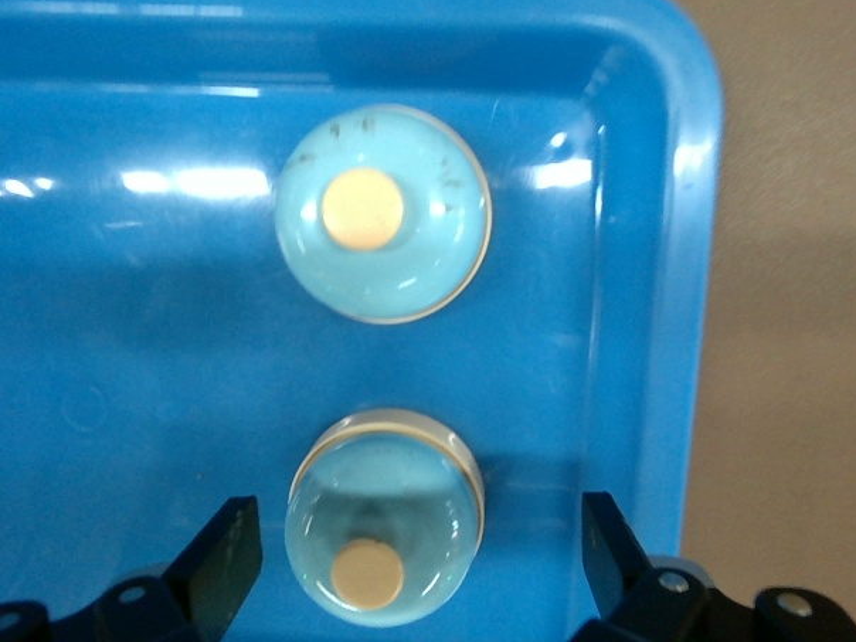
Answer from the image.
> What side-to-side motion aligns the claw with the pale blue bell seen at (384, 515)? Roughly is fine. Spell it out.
left by nine millimetres
